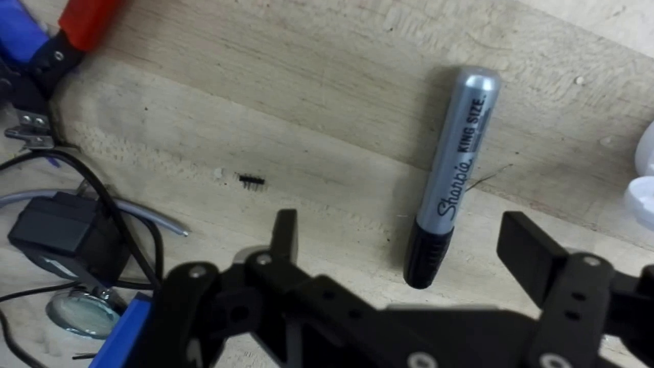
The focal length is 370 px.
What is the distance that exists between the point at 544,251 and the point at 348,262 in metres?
0.150

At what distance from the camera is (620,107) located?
184mm

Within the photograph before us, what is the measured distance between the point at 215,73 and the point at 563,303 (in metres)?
0.177

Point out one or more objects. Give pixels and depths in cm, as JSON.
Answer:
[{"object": "marker", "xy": [452, 164], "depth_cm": 18.8}, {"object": "pale wooden table", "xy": [306, 91], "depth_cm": 19.4}]

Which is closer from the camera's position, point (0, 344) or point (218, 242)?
point (218, 242)

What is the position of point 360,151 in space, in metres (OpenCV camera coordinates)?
(0.018, -0.019, 0.211)

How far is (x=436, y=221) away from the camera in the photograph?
8.18 inches

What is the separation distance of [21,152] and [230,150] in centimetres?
13.3

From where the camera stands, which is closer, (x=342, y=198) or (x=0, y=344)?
(x=342, y=198)

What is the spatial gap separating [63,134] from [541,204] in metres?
0.285

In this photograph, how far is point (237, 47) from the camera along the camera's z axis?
185mm

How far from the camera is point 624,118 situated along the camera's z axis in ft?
0.612

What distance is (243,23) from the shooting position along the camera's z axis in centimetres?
17.8

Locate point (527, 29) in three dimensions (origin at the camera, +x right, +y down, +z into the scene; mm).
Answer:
(89, -70, 168)

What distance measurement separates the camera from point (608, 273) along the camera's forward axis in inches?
4.34

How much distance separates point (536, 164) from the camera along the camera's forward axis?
20.5cm

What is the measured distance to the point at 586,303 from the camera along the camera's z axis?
90 millimetres

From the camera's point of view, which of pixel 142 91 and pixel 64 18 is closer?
pixel 64 18
